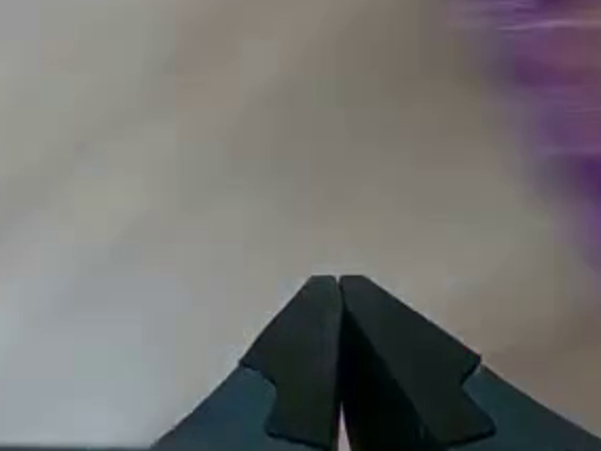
Operator: Depth reading at point (56,181) in mm? Digits only.
Robot: 146
Operator: Point (314,174) is how far from the camera in mm? Digits only.
Robot: 136
Operator: Roughly how far is point (208,206) from point (314,174) in the actual scene in mm? Digits only.
Robot: 23
Operator: How far does the camera sit from point (100,358) in mm? Digits only.
Robot: 151
